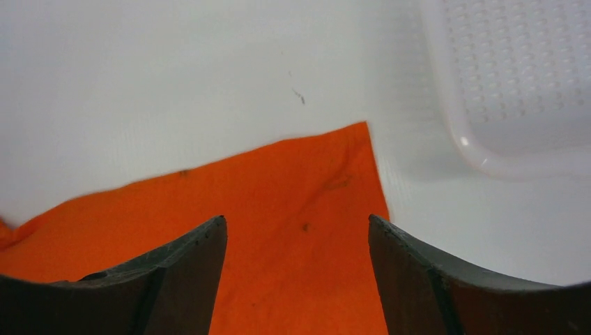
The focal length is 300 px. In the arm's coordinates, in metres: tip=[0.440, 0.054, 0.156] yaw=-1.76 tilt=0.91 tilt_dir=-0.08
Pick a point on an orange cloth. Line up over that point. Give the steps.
Orange cloth: at (294, 191)
Spot straight below the gripper: (319, 212)
Error right in the image ~ -0.023 m
Error up in the image ~ 0.020 m
Image right, in the arm's axes = (cos(yaw), sin(yaw)) = (cos(-1.76), sin(-1.76)) = (-0.188, -0.982)
Image up, in the arm's axes = (-sin(yaw), cos(yaw)) = (0.982, -0.188)
Move = error right * image right + error up * image up = -0.023 * (-0.188, -0.982) + 0.020 * (0.982, -0.188) = (0.024, 0.019) m
Target = tip + move = (0.440, 0.054) + (0.024, 0.019) = (0.464, 0.073) m
Distance to move = sqrt(0.024**2 + 0.019**2) = 0.031 m
Lined up already (within 0.02 m)? 0.031 >= 0.02, so no
